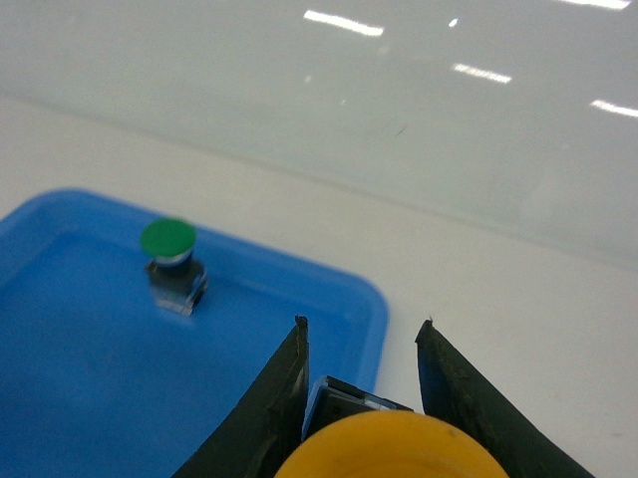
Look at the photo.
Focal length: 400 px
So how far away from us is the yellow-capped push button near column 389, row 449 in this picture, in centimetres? about 6 cm
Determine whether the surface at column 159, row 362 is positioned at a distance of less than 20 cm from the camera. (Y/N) N
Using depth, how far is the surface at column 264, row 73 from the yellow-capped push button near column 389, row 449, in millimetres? about 456 mm
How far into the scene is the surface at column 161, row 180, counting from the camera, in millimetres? about 441 mm
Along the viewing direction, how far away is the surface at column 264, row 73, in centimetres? about 45 cm
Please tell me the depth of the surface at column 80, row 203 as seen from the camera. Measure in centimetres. about 36 cm
